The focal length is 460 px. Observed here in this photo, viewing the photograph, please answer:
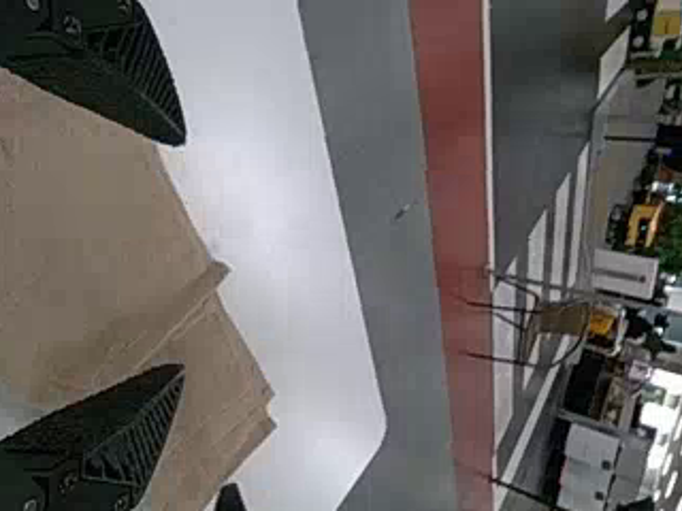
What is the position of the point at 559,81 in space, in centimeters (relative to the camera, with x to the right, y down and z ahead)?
(205.7, -163.7, 421.3)

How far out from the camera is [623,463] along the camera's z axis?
23.963ft

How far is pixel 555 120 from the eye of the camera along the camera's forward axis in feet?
14.22

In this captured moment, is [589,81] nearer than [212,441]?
No

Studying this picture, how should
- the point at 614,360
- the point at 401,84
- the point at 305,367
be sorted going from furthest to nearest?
1. the point at 614,360
2. the point at 401,84
3. the point at 305,367

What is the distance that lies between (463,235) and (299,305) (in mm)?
2615

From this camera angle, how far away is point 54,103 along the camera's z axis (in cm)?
31.1

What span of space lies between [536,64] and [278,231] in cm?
375.9

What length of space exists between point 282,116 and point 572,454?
8.79 metres

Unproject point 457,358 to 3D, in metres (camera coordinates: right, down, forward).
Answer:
(0.860, 0.764, 3.371)

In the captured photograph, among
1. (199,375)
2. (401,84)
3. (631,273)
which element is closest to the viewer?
(199,375)

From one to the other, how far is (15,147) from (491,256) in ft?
11.61

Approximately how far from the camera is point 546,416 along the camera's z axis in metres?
7.17

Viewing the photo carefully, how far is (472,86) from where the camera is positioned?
269.2 cm

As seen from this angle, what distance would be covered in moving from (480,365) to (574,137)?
3000mm

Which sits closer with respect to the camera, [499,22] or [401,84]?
[401,84]

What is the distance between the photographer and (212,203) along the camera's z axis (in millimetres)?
432

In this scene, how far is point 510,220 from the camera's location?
378.5 centimetres

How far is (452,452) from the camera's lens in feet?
12.27

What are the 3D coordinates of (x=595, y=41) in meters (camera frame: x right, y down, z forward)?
(2.941, -2.477, 5.131)

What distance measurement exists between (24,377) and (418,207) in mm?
2238

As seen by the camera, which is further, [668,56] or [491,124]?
[668,56]

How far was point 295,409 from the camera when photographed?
591 mm
